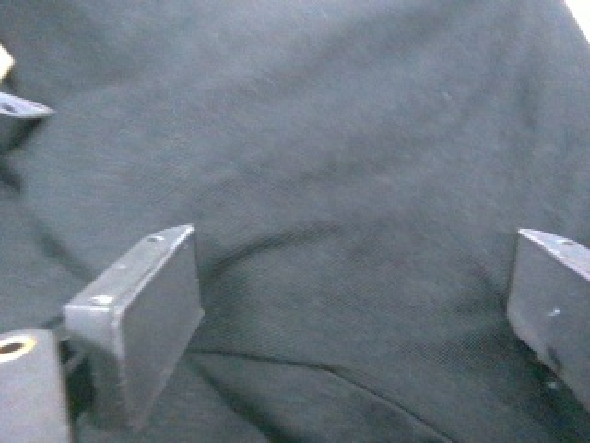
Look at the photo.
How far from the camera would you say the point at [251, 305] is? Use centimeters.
From the lens, the point at [251, 305] is about 9.8 centimeters away.

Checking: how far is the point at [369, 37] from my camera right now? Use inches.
The range from the camera to the point at [369, 37] is 5.3 inches.

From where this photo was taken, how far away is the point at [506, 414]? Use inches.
The distance from the camera to the point at [506, 414] is 3.4 inches.

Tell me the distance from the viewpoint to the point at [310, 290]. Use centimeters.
The estimated depth of the point at [310, 290] from the camera is 9.7 centimeters.

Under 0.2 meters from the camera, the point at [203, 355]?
Yes.

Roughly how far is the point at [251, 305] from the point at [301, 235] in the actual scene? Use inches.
The Euclidean distance from the point at [251, 305] to the point at [301, 235] measures 0.8 inches.

